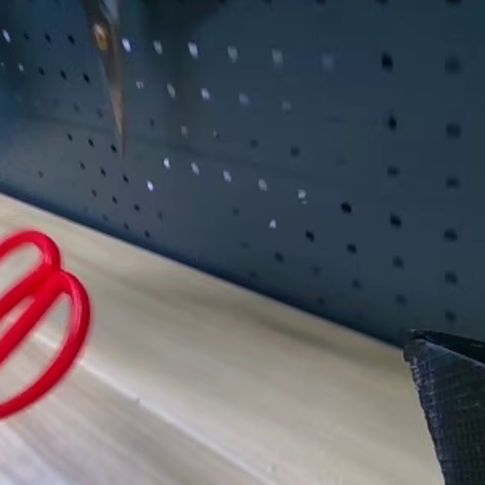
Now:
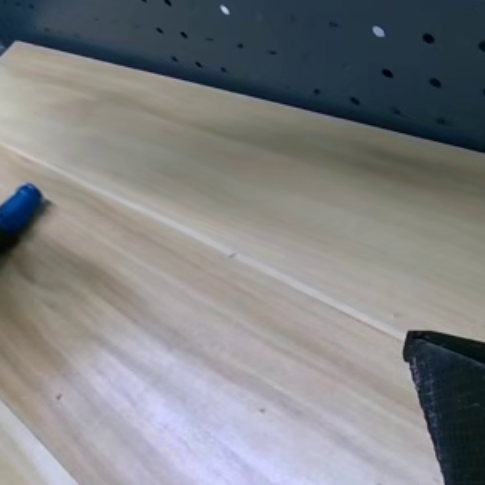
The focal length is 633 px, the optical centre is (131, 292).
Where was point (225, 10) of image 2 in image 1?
[151, 186]
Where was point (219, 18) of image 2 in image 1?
[145, 192]
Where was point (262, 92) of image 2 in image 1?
[178, 257]
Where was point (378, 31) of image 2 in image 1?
[271, 222]
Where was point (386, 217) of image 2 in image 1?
[272, 379]
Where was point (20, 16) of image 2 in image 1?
out of view
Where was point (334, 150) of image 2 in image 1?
[234, 314]
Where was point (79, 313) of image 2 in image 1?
out of view
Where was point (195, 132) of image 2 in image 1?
[116, 284]
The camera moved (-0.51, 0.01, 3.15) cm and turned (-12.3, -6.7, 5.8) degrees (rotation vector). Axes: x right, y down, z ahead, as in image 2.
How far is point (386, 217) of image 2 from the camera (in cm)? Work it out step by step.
Match in image 1: (272, 379)
Lens distortion: small
Corrected for the turn = (272, 379) rotated by (12.3, 6.7, -5.8) degrees = (353, 224)
Parallax in x = 353 - 386 = -33 px
Pixels from centre = 353 - 131 = 222 px
Depth = (focal length * move right - pixels from centre * move ahead) / parallax = (633 * (-0.51) - 222 * 3.15) / (-33) = (-322.83 - 699.3) / (-33) = -1022.13 / (-33) = 31.0 cm
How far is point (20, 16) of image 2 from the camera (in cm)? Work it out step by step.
Match in image 1: out of view, so can't triangulate
Estimated depth: about 55.9 cm
